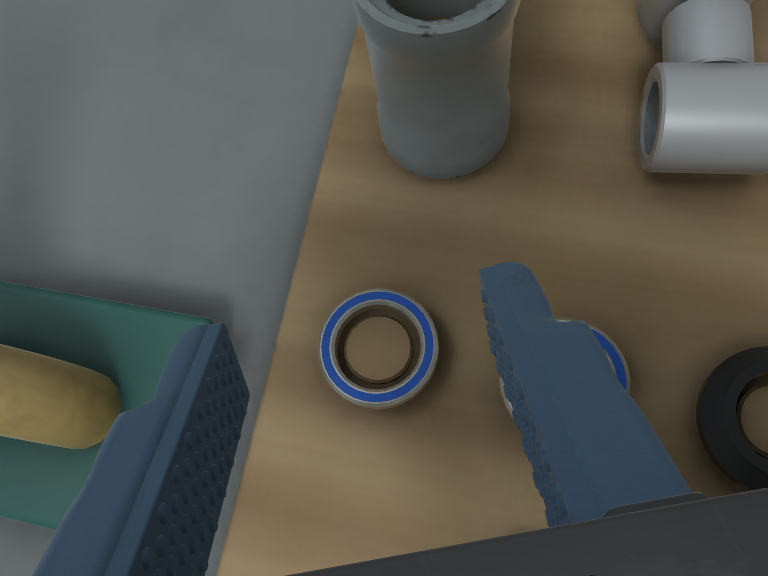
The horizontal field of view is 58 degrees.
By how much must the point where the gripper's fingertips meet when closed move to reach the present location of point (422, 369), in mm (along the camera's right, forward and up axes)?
(18, 76, -17)

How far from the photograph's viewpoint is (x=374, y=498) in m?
0.232

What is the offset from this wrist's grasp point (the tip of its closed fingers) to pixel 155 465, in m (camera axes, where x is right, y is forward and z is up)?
(-0.030, -0.045, -0.017)

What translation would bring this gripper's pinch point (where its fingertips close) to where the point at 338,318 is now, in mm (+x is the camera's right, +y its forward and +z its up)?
(-10, 85, 0)

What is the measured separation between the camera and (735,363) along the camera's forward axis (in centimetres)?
21.9

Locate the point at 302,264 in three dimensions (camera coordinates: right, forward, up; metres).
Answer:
(-0.031, 0.261, 0.009)

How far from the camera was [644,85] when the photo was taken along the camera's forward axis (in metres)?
0.267

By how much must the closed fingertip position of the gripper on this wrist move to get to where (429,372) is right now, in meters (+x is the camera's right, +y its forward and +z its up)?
(0.020, 0.076, -0.018)

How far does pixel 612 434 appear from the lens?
0.091m

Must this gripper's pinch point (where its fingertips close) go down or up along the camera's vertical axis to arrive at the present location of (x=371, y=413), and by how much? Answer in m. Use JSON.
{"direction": "down", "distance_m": 0.034}

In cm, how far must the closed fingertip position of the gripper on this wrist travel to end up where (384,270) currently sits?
10.5

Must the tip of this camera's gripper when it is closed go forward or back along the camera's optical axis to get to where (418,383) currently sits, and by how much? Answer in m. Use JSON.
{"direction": "forward", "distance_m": 0.075}

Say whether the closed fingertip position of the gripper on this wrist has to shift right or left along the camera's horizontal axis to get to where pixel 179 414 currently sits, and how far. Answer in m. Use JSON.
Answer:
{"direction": "left", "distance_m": 0.030}

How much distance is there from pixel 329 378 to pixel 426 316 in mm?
39

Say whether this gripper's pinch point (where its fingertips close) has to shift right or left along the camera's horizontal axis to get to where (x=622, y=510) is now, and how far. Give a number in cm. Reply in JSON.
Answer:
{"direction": "right", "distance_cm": 3.2}

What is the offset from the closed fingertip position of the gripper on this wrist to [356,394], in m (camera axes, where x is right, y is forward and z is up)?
(-0.004, 0.076, -0.025)

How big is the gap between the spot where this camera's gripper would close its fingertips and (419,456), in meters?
0.096

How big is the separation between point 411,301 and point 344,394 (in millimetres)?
39

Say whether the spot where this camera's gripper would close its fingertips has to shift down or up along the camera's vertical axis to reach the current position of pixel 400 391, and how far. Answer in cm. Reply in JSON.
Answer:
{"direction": "down", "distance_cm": 2.4}

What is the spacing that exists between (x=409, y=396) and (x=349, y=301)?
0.039 metres
